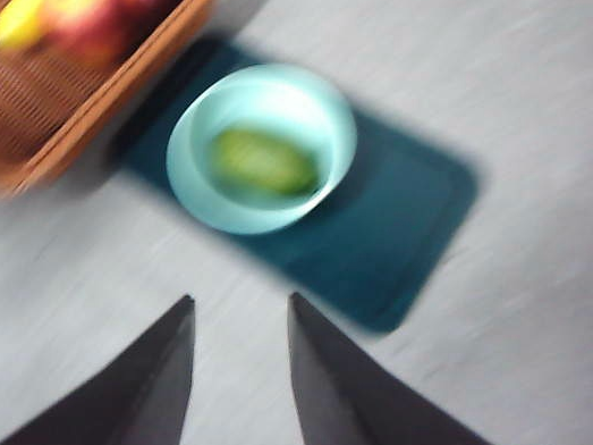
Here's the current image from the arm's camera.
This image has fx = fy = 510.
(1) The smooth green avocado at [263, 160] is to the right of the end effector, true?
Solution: yes
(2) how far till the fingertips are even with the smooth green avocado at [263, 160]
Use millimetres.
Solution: 231 mm
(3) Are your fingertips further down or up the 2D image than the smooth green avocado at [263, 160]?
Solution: down
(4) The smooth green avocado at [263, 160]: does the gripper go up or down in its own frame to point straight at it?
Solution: down
